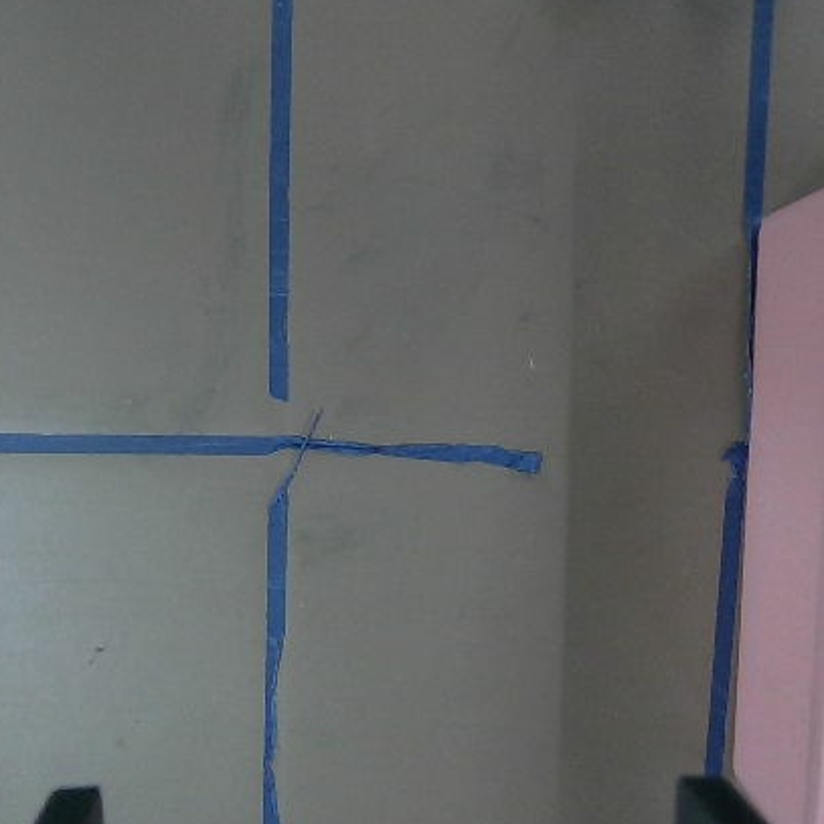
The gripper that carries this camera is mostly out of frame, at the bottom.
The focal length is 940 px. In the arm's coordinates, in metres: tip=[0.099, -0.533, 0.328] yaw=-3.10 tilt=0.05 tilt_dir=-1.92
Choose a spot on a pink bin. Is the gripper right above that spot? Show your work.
Pink bin: at (820, 693)
Spot straight below the gripper: (331, 540)
Offset right in the picture ≈ 0.206 m
Offset up in the picture ≈ -0.059 m
Picture right, in the arm's axes = (cos(yaw), sin(yaw)) = (cos(-3.10), sin(-3.10)) = (-0.999, -0.042)
Picture up, in the arm's axes = (-sin(yaw), cos(yaw)) = (0.042, -0.999)
Move = offset right × picture right + offset up × picture up = 0.206 × (-0.999, -0.042) + (-0.059) × (0.042, -0.999) = (-0.208, 0.050) m
Goal = tip + move = (0.099, -0.533) + (-0.208, 0.050) = (-0.109, -0.483) m
Length of the move = √((-0.208)² + 0.050²) = 0.214 m
Lined up (within 0.02 m)? 0.214 ≥ 0.02, so no
